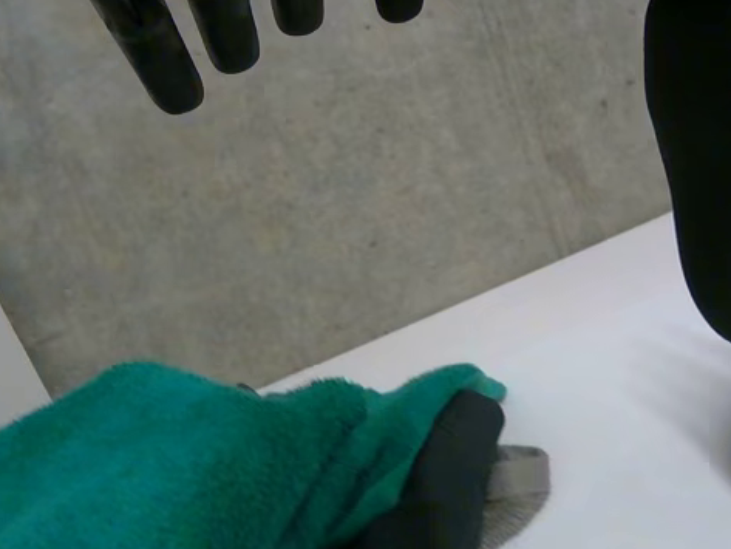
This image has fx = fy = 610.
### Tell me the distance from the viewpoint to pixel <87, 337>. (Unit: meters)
0.634m

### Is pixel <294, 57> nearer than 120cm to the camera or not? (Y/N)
Y

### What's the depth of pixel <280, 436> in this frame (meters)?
0.250m

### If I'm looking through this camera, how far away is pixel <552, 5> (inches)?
25.3in

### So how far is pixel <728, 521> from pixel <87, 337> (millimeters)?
578mm

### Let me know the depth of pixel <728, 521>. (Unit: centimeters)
26.5cm

